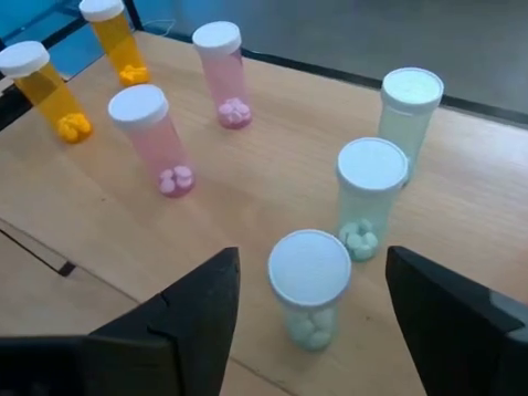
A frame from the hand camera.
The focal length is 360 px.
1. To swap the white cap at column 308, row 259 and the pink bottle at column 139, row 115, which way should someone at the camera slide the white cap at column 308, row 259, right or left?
Left
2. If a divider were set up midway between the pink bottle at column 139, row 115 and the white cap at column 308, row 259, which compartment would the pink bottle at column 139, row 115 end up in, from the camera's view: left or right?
Left
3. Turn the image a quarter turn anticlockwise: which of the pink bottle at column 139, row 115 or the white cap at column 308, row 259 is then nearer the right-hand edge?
The white cap
